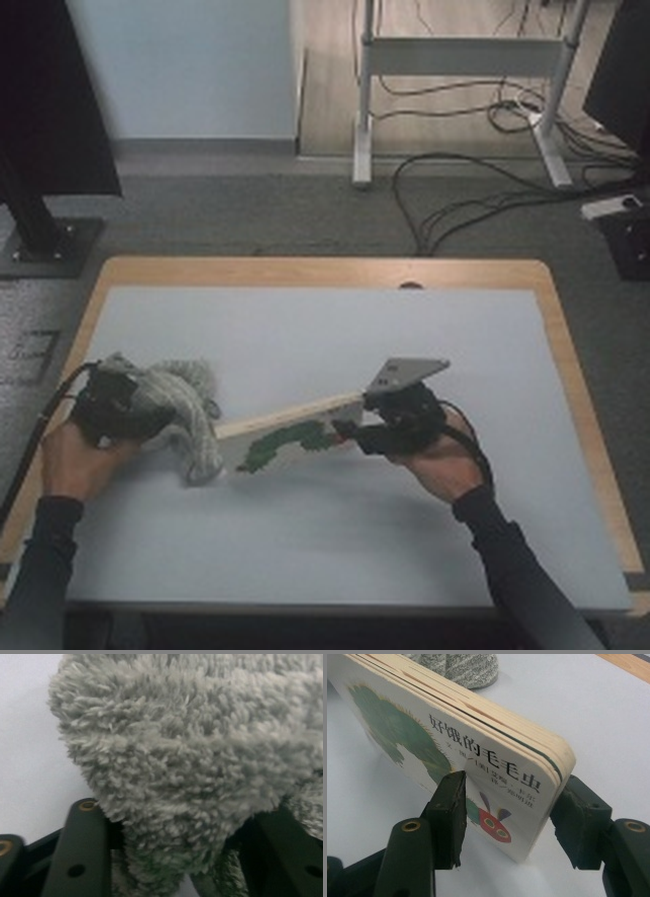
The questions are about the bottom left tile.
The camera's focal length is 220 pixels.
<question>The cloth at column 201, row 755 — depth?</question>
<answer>2.4 in</answer>
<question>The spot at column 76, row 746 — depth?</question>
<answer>2.5 in</answer>
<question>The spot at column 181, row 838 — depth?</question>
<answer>2.7 in</answer>
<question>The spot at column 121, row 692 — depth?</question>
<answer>2.4 in</answer>
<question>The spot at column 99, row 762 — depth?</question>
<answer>2.5 in</answer>
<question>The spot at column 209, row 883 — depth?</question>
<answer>3.6 in</answer>
